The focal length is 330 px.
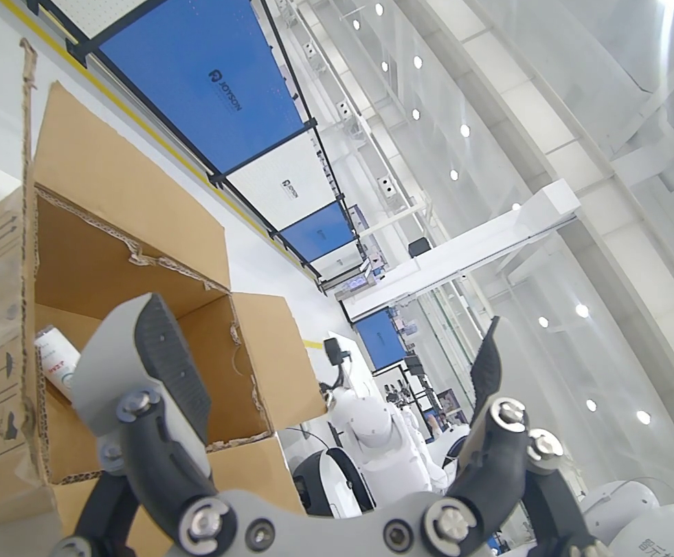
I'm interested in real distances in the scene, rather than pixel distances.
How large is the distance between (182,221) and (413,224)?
669.8cm

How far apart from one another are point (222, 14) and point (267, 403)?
2506 millimetres

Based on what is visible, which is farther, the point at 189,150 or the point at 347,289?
the point at 347,289

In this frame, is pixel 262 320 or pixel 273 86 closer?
pixel 262 320

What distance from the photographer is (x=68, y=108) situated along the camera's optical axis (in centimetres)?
30.9

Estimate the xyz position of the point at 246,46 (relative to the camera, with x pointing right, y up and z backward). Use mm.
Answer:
(-623, 1584, -2285)

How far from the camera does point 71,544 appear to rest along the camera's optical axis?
0.195 feet

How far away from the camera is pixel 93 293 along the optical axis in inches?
15.41

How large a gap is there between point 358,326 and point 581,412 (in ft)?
13.757

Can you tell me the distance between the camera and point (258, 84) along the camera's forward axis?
100.58 inches

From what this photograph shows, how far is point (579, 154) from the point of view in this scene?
4.515 m

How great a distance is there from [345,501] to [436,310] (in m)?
5.350

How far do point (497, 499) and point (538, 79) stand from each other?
20.010 feet

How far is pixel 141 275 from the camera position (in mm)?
400

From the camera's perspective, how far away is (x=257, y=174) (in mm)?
3412

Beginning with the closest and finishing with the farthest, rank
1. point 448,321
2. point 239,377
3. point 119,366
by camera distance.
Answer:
point 119,366, point 239,377, point 448,321

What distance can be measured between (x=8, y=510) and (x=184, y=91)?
9.200ft

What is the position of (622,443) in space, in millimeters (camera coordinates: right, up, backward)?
(4676, -2687, -4979)

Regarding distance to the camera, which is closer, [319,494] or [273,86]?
[319,494]

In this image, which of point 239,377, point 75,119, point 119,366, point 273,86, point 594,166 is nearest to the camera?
point 119,366

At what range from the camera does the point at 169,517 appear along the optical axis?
2.33 inches

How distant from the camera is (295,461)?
2.048 m

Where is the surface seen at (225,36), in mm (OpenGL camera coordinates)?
(-734, 1582, -2173)
